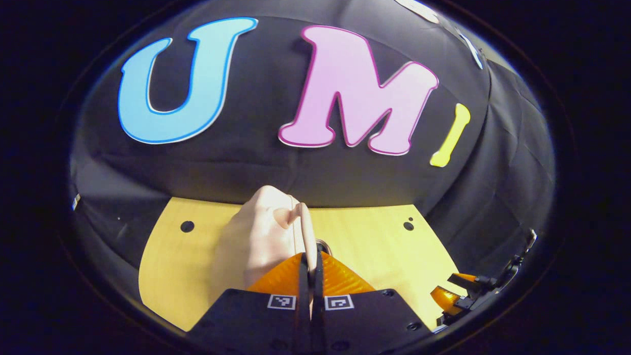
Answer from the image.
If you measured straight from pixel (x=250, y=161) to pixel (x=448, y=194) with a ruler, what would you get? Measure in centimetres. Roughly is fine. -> Approx. 98 centimeters.
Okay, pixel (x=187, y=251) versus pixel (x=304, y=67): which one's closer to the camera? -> Pixel (x=304, y=67).
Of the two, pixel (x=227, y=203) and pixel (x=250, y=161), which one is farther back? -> Pixel (x=227, y=203).
